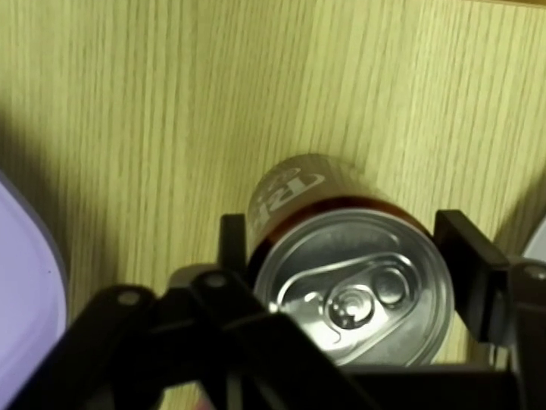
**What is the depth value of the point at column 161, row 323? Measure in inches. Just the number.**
4.5

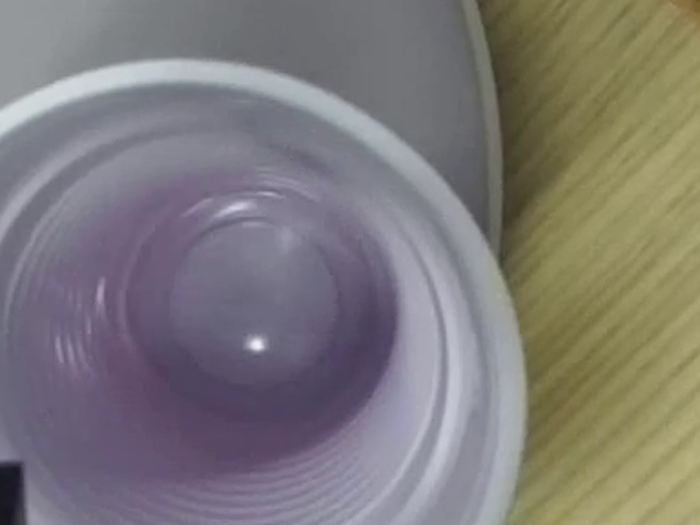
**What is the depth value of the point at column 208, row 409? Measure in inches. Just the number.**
10.8

